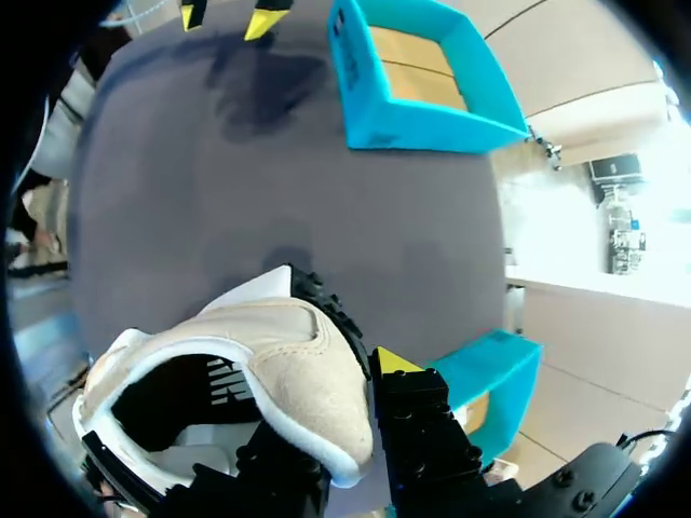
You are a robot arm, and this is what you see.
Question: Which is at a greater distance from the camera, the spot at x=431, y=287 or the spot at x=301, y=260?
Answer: My answer is the spot at x=431, y=287.

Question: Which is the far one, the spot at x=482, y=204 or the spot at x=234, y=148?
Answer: The spot at x=482, y=204 sits farther back.

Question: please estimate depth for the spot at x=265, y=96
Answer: The camera is 10.7 inches from the spot at x=265, y=96.

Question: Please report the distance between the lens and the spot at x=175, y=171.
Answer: It's roughly 9.5 inches from the lens.

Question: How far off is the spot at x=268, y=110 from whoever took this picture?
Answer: The spot at x=268, y=110 sits about 10.9 inches away.

